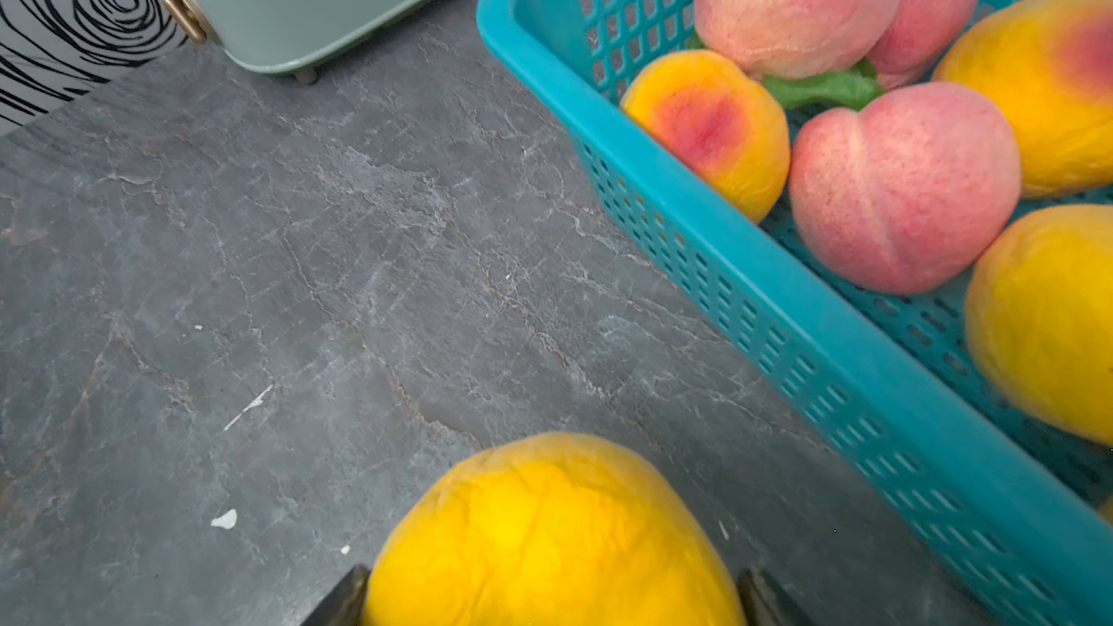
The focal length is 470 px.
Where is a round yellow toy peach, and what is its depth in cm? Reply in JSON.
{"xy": [547, 513], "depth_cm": 8.1}
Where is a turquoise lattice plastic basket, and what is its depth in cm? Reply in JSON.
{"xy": [793, 324], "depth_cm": 9.5}
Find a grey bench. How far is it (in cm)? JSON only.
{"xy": [225, 265], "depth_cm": 26.4}
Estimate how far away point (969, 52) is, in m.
0.190
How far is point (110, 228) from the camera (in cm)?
29.0
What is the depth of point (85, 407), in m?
0.230
